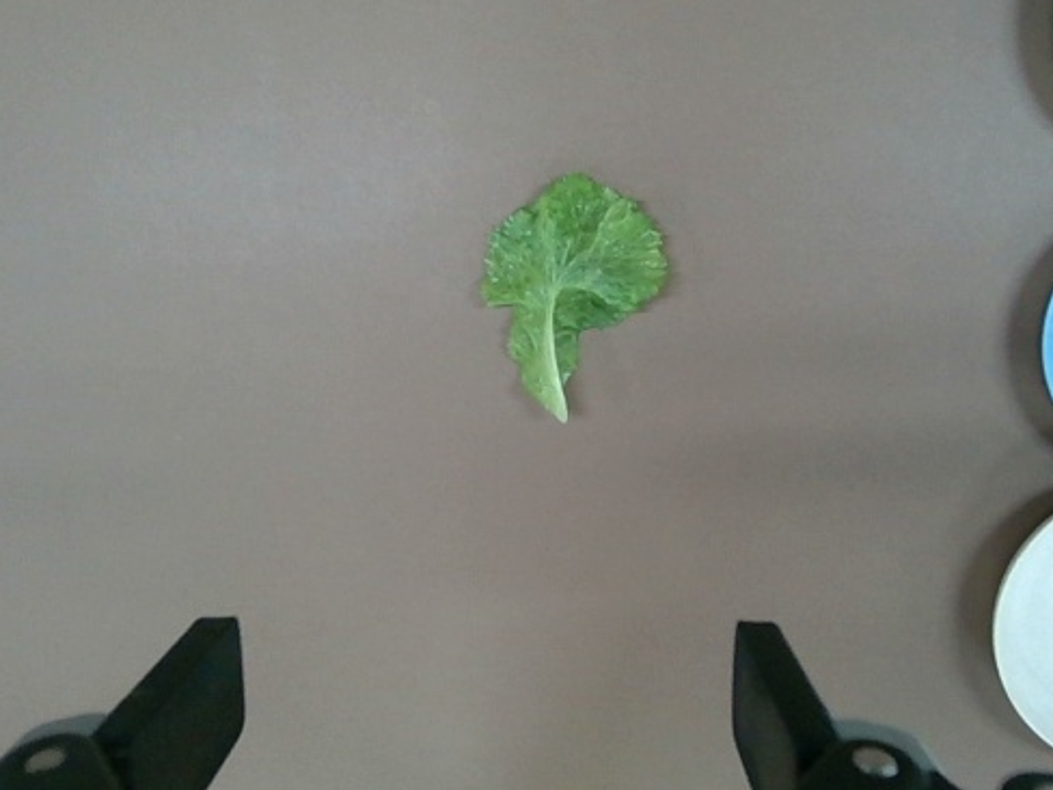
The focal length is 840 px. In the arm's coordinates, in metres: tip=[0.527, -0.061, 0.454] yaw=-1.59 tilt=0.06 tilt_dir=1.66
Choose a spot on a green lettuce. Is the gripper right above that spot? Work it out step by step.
Green lettuce: pixel (572, 266)
Where the gripper would land: (560, 381)
Offset right in the picture ≈ 0.010 m
Offset up in the picture ≈ 0.081 m
Picture right, in the arm's axes = (cos(yaw), sin(yaw)) = (cos(-1.59), sin(-1.59)) = (-0.019, -1.000)
Picture up, in the arm's axes = (-sin(yaw), cos(yaw)) = (1.000, -0.019)
Move = offset right · picture right + offset up · picture up = 0.010 · (-0.019, -1.000) + 0.081 · (1.000, -0.019) = (0.081, -0.012) m
Target = tip + move = (0.527, -0.061) + (0.081, -0.012) = (0.608, -0.073) m
Length of the move = √(0.081² + (-0.012)²) = 0.082 m
Lined up (within 0.02 m)? 0.082 ≥ 0.02, so no
